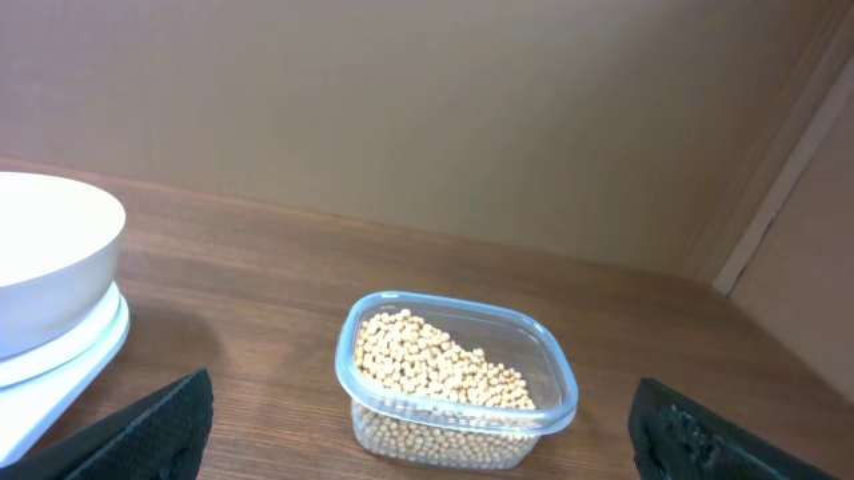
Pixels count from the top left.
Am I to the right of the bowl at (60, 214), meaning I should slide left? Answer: yes
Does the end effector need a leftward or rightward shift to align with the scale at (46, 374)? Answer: left
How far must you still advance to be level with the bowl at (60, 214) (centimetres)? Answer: around 23.5 centimetres
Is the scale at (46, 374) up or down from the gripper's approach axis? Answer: down
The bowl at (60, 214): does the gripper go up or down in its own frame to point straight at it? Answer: down
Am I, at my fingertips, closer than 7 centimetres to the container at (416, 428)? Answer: no
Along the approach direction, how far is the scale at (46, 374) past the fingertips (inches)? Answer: around 5.2 inches
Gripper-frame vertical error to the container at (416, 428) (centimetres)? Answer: down 14.3 centimetres
